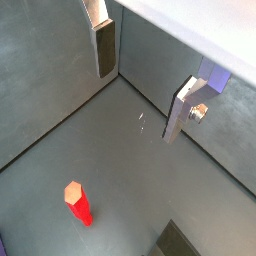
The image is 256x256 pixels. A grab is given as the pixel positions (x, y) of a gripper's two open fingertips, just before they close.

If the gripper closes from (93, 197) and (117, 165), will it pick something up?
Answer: No

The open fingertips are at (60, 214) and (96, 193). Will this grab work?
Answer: Yes

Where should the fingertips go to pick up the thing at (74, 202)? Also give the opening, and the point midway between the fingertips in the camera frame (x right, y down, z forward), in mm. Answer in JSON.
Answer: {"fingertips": [[64, 218], [92, 189]], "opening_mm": 45, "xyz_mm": [-62, 76, 212]}

